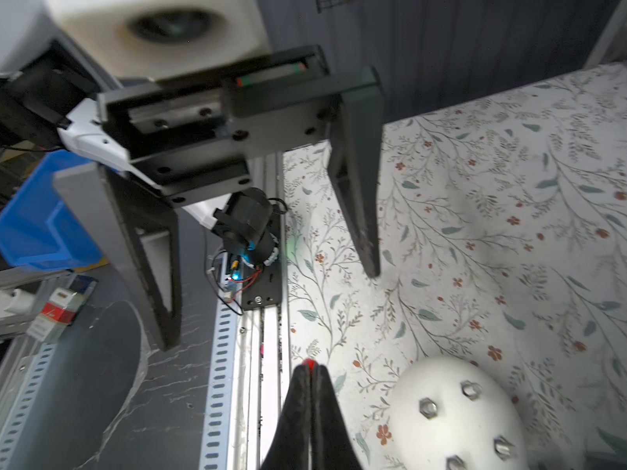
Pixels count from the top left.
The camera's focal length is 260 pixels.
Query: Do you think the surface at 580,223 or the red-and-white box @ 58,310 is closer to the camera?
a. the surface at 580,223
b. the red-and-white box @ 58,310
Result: a
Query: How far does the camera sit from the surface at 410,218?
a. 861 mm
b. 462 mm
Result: b
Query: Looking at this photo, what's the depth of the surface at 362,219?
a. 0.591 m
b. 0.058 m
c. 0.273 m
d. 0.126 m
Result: d
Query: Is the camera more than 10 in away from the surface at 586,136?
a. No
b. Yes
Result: b
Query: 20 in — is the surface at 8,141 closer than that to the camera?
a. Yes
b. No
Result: a
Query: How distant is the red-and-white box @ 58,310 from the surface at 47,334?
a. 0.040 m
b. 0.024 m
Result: a
